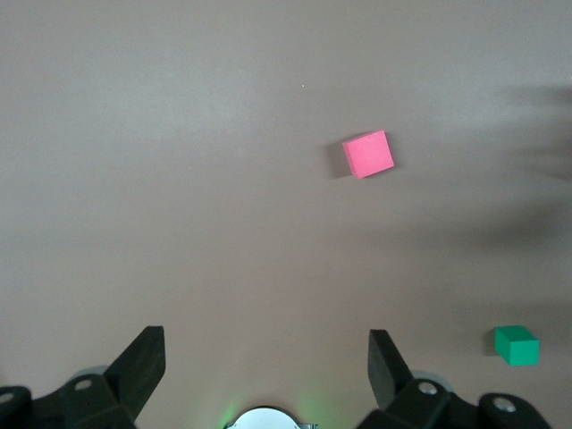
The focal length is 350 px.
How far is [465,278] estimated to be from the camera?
0.640 meters

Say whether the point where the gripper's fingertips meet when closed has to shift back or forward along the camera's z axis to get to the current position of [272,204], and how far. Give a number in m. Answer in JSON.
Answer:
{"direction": "forward", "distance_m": 0.457}

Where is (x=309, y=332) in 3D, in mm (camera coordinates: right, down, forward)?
(41, 224, 677)

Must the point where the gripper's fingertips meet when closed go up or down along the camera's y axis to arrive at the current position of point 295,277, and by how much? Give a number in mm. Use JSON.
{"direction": "down", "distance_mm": 49}

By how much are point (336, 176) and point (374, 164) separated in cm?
8.2

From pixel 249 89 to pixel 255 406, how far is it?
625 mm

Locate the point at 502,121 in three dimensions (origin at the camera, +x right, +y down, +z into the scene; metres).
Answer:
(0.358, -0.161, 0.574)

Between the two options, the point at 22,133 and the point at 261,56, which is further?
the point at 22,133

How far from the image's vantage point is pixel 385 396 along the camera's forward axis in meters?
0.125

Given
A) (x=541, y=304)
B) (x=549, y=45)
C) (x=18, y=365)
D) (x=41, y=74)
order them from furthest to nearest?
(x=18, y=365)
(x=541, y=304)
(x=41, y=74)
(x=549, y=45)

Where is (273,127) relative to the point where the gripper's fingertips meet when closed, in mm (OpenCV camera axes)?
(-15, -217, 426)

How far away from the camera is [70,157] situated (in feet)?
2.019

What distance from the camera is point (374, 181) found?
0.605 meters

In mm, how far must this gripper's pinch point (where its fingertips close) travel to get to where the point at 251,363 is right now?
585

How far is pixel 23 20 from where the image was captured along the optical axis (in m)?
0.566

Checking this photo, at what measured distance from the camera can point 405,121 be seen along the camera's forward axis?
1.902 feet

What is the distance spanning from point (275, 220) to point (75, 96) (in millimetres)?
406

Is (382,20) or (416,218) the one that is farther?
(416,218)

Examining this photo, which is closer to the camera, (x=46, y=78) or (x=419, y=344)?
(x=46, y=78)

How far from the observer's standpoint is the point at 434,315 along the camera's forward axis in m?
0.659

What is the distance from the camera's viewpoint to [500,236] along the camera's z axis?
619 millimetres

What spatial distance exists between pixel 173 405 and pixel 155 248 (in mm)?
350

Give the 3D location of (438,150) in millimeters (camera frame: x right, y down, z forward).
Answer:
(255, -116, 589)

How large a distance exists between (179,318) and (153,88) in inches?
16.90

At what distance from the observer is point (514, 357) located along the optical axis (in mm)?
621

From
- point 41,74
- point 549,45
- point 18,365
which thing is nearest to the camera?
point 549,45

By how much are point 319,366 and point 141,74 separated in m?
0.633
